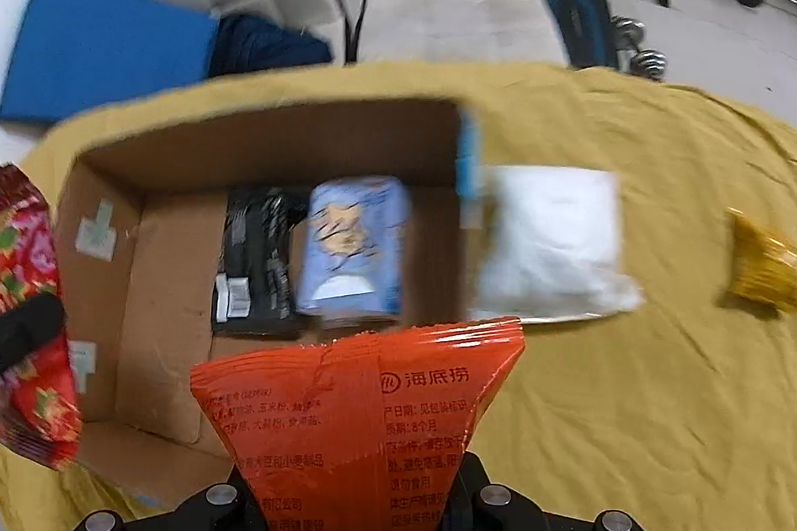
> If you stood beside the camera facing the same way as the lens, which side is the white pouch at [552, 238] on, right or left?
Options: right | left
right
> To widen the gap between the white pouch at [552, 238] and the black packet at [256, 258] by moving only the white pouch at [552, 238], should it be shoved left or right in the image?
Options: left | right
right
